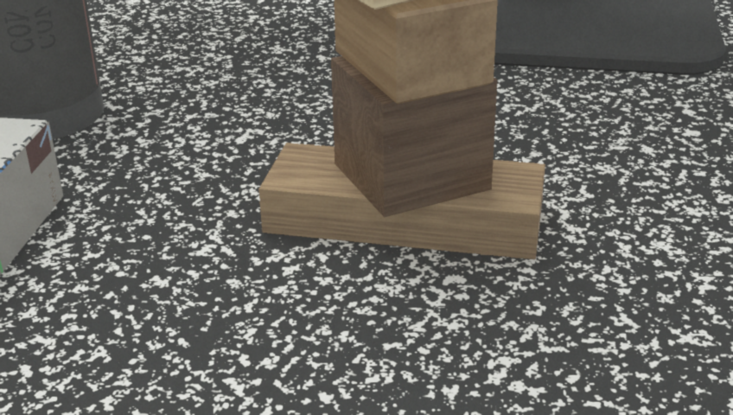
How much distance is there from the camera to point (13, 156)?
41.2 cm

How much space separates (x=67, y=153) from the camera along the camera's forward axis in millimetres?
495

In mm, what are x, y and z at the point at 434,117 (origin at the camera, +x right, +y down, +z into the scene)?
(26, -34, 386)

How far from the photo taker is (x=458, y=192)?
40.8cm

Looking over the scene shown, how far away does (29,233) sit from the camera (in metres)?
0.43

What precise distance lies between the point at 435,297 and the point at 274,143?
0.15 meters

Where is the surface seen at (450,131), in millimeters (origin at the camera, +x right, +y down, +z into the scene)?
(32, -29, 392)

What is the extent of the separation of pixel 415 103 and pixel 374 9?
0.04 meters

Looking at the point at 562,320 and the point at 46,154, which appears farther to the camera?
the point at 46,154

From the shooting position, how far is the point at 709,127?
508mm

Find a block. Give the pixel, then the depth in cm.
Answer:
[411,142], 38.7 cm

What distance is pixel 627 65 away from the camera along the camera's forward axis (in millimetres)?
564

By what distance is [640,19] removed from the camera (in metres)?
0.61

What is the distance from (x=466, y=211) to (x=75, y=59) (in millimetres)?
218

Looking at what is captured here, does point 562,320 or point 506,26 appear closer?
point 562,320

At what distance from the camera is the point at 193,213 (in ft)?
1.46

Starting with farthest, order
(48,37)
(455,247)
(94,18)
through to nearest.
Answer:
(94,18)
(48,37)
(455,247)

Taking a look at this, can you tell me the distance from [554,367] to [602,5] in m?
0.34
